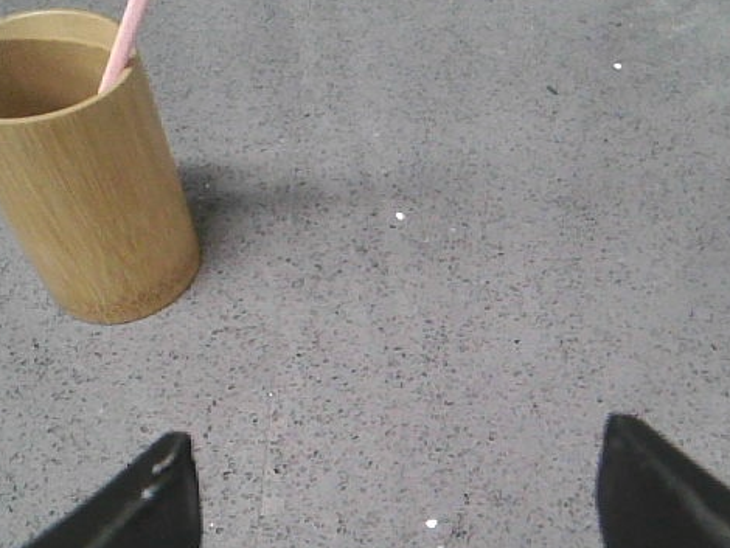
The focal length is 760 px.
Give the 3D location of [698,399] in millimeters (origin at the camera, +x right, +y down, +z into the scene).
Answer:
(154, 58, 351)

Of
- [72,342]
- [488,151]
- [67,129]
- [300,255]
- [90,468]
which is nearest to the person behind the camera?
[67,129]

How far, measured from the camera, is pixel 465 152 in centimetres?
46.8

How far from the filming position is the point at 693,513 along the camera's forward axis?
83 millimetres

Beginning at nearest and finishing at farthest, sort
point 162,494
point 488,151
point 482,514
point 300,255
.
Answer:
1. point 162,494
2. point 482,514
3. point 300,255
4. point 488,151

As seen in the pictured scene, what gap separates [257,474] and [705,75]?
39.5cm

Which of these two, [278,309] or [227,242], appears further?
[227,242]

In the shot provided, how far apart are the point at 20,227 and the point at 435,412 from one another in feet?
0.655

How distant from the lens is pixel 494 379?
362mm

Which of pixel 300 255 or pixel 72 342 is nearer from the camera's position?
pixel 72 342

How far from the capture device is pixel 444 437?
34.4cm

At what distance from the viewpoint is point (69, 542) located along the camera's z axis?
3.26 inches

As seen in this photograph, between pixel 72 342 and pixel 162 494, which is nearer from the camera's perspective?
pixel 162 494

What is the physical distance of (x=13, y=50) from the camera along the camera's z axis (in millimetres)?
339

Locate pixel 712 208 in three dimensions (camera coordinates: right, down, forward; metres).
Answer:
(0.197, -0.037, 0.430)

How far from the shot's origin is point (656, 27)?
54.9 centimetres

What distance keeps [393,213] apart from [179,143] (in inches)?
5.75

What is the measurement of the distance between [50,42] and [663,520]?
332 mm

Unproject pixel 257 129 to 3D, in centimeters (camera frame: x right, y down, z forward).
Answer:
(-6.8, -9.1, 48.7)

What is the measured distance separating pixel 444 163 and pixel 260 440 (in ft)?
0.678

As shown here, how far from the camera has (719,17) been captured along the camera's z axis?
1.817 ft

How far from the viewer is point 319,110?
498mm

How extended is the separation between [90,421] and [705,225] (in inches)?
13.18
